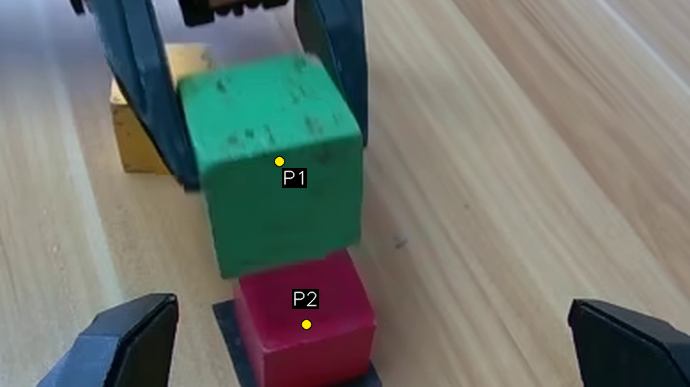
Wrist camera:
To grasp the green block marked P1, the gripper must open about 41 mm.
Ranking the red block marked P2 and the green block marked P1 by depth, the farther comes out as the red block.
